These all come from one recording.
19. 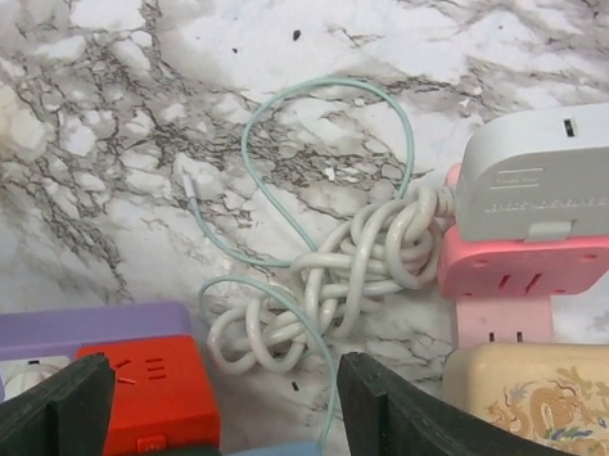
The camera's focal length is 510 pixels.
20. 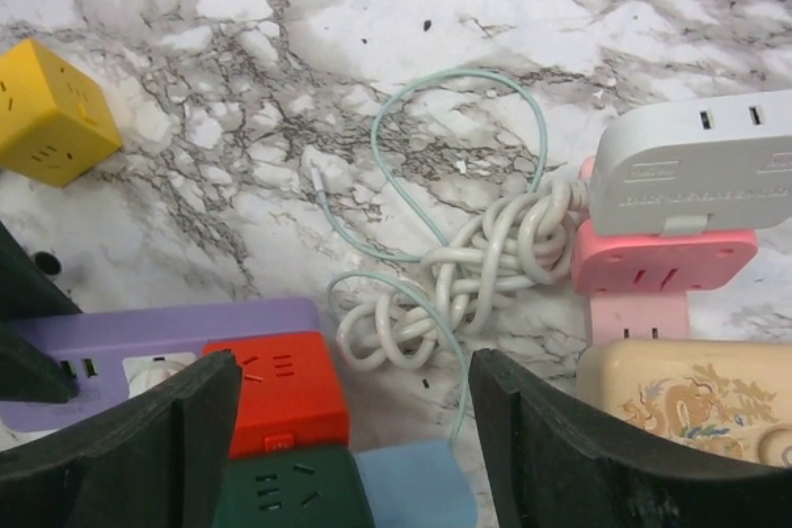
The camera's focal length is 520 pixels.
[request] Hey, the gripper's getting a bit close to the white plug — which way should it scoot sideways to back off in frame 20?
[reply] Left.
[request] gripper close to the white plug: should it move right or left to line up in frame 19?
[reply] Right.
